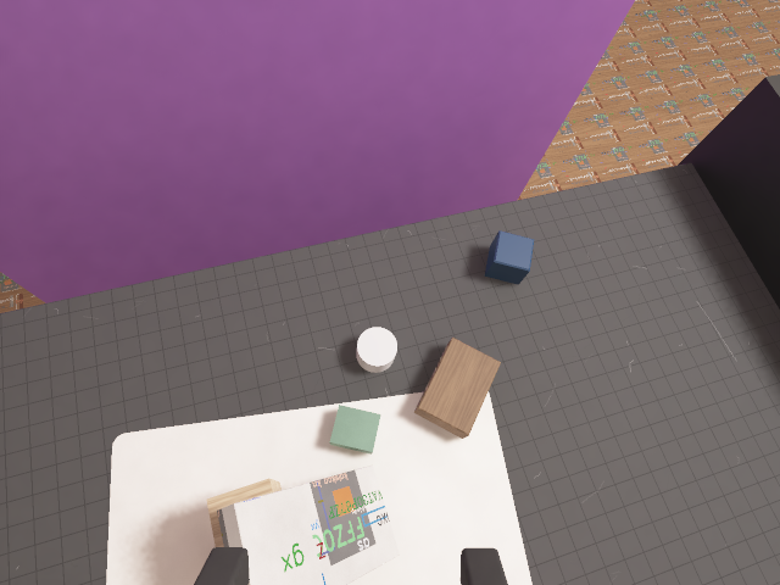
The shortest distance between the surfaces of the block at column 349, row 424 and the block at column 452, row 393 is 1.3 inches.
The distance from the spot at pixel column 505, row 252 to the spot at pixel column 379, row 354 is 6.5 inches.
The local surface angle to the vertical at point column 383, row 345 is 90°.
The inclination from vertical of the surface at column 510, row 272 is 1°.
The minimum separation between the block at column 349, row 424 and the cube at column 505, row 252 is 7.4 inches.
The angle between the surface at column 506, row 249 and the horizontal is 0°.
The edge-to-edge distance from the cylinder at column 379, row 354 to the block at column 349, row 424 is 1.6 inches.
